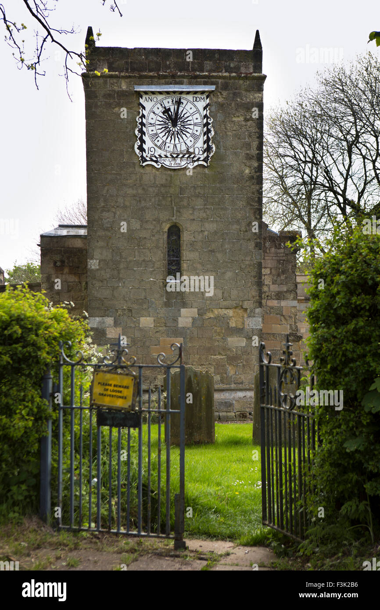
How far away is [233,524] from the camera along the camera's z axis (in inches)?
218

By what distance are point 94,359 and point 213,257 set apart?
20.5 feet

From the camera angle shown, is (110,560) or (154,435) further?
(154,435)

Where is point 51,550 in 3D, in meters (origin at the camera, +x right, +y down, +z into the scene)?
(-1.15, 2.04, 4.43)

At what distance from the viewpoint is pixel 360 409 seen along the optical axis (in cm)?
411

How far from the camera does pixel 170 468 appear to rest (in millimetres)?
6887

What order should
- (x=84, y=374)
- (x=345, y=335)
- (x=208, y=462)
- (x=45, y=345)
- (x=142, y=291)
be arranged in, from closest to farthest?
1. (x=345, y=335)
2. (x=45, y=345)
3. (x=84, y=374)
4. (x=208, y=462)
5. (x=142, y=291)

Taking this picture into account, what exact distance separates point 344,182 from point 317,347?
70.3 feet

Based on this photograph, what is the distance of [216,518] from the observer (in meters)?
5.62

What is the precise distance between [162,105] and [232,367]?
6418 mm

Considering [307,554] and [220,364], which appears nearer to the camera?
[307,554]

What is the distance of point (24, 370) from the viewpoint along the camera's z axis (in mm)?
4855

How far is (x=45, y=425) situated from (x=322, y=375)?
100 inches

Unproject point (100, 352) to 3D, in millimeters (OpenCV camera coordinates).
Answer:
(-1101, 587, 6586)

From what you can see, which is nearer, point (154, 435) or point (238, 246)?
point (154, 435)

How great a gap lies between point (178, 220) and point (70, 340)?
7870 mm

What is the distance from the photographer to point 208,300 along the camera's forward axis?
1265 centimetres

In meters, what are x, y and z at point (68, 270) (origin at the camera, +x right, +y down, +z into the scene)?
(-3.10, -0.87, 13.59)

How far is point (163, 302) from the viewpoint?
1257cm

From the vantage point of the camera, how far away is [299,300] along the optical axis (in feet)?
52.3

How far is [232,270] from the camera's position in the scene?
12.7 meters

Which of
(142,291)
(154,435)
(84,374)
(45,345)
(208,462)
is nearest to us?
(45,345)

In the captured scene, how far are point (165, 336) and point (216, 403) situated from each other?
196cm
